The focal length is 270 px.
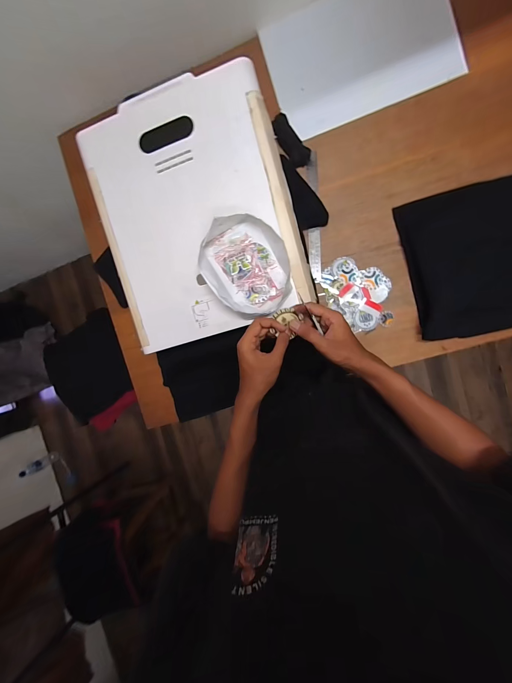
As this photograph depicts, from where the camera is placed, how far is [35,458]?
1.689 meters

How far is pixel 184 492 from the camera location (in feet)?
5.388

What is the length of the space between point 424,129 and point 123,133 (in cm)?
69.2

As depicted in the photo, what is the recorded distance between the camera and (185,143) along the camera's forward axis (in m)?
0.558

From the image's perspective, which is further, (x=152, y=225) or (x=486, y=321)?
(x=486, y=321)

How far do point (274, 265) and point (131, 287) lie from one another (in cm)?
32.4

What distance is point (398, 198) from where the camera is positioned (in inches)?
25.83

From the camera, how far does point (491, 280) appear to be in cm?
75.4

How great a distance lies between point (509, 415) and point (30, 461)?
8.953 feet

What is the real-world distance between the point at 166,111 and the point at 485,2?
2.667 ft

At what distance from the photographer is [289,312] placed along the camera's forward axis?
0.436m

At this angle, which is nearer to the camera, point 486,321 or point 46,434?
point 486,321

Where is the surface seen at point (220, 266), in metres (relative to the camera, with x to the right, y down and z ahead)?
(-0.073, -0.156, 0.559)

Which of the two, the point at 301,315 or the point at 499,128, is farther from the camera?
the point at 499,128

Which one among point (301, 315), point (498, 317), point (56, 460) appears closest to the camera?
point (301, 315)

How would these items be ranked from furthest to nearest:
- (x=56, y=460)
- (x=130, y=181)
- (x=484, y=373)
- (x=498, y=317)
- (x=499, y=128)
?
(x=56, y=460), (x=484, y=373), (x=498, y=317), (x=499, y=128), (x=130, y=181)

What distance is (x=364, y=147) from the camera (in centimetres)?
64.3

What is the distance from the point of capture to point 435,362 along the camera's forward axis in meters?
1.396

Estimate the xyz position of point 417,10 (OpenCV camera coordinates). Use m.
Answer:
(0.378, -0.773, 0.627)

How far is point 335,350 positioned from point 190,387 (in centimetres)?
40.3

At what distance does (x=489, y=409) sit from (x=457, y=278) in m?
1.010

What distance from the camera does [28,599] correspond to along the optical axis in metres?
1.256

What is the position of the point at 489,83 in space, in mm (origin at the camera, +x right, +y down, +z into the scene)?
(551, -607, 632)
